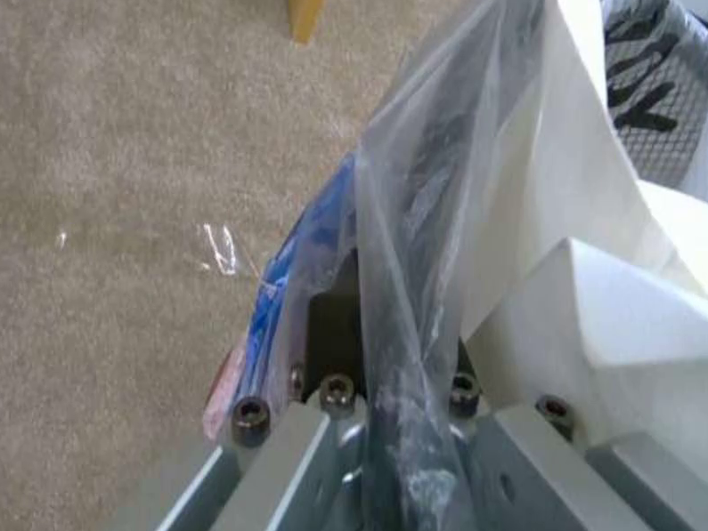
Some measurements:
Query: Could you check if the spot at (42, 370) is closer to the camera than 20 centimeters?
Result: no
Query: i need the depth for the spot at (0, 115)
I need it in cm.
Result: Depth: 44.5 centimeters.
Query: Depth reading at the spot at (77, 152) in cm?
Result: About 47.1 centimeters.
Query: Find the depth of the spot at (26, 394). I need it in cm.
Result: Close to 37.6 centimeters.
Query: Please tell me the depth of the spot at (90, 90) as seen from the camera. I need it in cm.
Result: 50.2 centimeters.
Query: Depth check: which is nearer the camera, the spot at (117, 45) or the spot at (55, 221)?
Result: The spot at (55, 221), I think.
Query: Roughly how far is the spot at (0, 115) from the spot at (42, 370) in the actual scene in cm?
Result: Approximately 22.1 centimeters.
